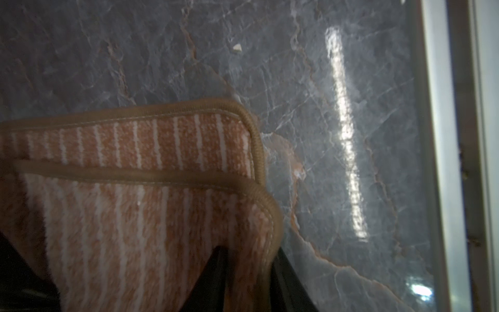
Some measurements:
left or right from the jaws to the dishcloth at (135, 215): Left
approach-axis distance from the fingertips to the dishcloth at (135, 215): 0.5 inches
